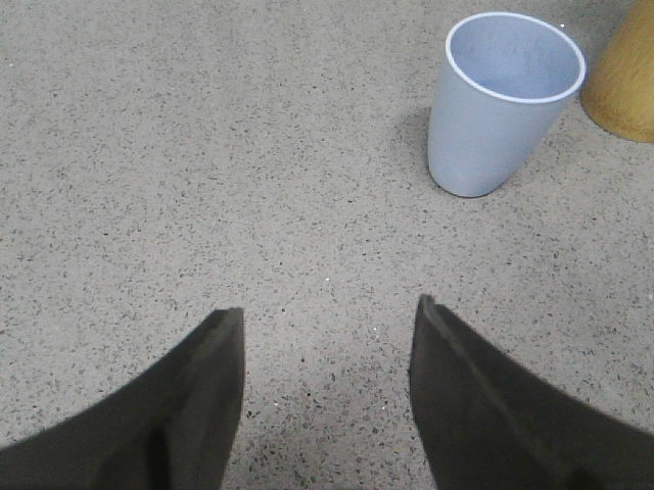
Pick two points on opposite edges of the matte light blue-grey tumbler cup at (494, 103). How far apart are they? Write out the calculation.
True span ≈ 7.2 cm
Endpoints: (442, 66), (541, 138)
Apparent span = √((541 − 442)² + (138 − 66)²) = 122 px
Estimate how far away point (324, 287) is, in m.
0.316
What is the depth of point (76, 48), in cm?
42.7
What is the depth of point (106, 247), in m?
0.325
